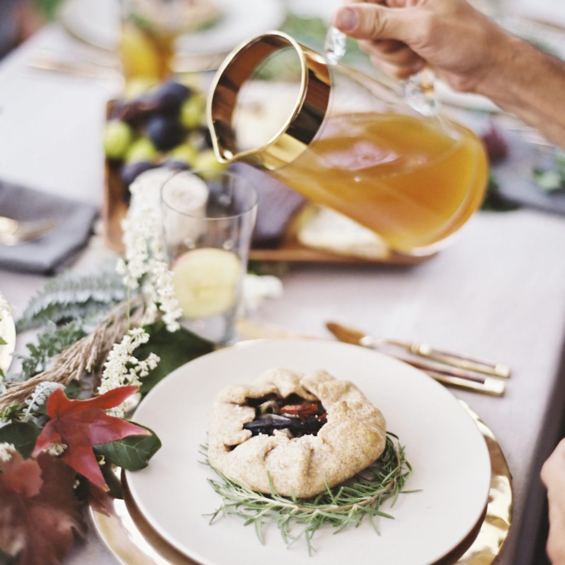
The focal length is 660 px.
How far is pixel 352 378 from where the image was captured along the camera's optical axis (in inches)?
29.7

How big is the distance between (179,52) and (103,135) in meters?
0.37

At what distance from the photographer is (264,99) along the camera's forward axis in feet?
4.17

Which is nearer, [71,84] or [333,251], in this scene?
[333,251]

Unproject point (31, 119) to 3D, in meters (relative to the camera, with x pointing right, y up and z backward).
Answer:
(-0.50, 0.32, -1.32)

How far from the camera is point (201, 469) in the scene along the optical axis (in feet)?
2.07

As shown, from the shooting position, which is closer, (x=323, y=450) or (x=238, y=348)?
(x=323, y=450)

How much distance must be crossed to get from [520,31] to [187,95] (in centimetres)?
92

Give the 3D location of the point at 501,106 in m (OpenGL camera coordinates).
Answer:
(0.37, 0.30, -1.12)

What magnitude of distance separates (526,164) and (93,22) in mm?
1049

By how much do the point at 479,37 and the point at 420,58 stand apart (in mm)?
97

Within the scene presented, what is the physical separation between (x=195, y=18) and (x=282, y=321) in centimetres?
101

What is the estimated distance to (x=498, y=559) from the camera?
592mm

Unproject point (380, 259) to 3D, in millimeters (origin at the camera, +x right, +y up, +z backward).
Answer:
(150, 36, -1018)

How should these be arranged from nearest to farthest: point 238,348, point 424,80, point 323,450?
point 323,450
point 238,348
point 424,80

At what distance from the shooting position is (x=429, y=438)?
0.67 metres

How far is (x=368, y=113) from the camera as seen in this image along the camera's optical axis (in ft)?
2.66

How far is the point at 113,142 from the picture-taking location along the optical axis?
1.15m

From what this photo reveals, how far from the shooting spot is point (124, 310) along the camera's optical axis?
82 centimetres

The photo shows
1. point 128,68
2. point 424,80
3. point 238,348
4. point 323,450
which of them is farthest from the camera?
point 128,68

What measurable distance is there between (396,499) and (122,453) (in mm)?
253

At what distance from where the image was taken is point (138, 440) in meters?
0.62
